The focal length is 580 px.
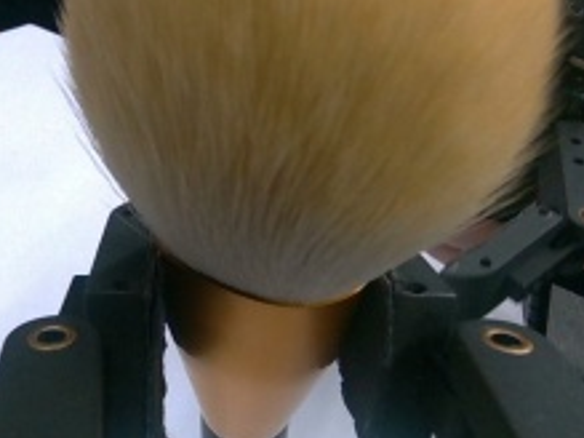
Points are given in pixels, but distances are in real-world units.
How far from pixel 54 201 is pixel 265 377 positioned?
29.4 cm

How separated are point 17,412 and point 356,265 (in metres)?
0.042

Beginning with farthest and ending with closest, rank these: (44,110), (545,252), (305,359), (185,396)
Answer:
(44,110), (185,396), (545,252), (305,359)

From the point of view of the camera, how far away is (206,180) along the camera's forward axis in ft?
0.214

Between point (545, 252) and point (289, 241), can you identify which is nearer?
point (289, 241)

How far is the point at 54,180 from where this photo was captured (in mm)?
366

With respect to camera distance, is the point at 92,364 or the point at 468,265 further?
the point at 468,265

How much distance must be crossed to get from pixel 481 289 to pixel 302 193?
4.33 inches

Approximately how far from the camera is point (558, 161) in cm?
19.5

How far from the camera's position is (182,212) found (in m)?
0.070

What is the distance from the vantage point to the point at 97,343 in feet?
0.233

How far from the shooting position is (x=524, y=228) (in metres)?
0.177

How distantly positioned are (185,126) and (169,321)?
4.7 cm

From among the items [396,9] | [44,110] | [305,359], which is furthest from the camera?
[44,110]

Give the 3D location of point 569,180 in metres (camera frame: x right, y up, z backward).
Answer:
(0.081, 0.012, -0.189)

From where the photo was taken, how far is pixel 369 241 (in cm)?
7.0

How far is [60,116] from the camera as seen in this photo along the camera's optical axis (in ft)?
1.416

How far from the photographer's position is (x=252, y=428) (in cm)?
11.7

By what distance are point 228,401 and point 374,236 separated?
0.171 ft

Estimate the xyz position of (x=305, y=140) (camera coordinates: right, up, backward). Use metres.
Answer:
(0.001, 0.008, -0.060)

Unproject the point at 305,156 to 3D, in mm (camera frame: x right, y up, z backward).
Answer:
(1, 7, -61)

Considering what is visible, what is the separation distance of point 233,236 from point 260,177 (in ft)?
0.033

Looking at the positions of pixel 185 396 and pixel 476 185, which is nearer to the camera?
pixel 476 185
